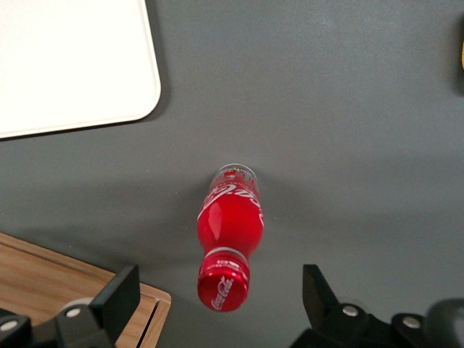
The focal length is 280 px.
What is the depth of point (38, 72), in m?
0.287
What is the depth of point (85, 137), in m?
0.307
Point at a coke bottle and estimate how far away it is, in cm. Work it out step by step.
Location: (230, 224)
Endpoints: (199, 237), (260, 237)
Size in the image = 260 − 199 = 61 px
True size ≈ 4.4 cm
Depth = focal length × true size ÷ size in the image = 280 × 4.4 ÷ 61 = 20.2 cm
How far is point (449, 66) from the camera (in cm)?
28.6
